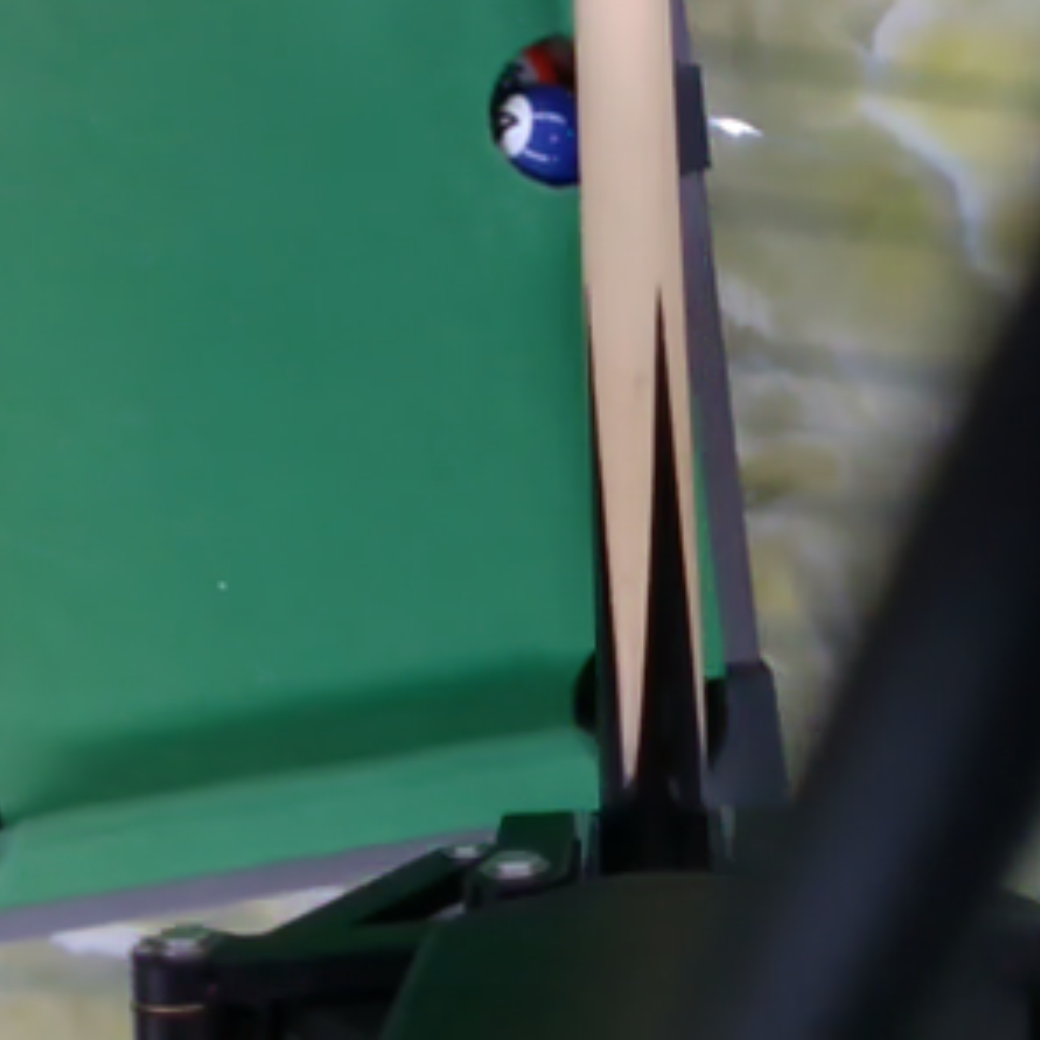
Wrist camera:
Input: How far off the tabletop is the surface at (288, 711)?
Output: Its height is 2 in.
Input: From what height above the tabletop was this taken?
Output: The camera is at 17 in.
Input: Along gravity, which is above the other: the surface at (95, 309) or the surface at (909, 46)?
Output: The surface at (95, 309) is higher.
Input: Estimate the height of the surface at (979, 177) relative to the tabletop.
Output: Its height is 0 in.
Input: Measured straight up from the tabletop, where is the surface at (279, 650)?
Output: It's 2 in up.
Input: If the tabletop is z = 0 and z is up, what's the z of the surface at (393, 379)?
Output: It's 2 in up.
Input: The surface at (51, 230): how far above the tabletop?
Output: Its height is 2 in.
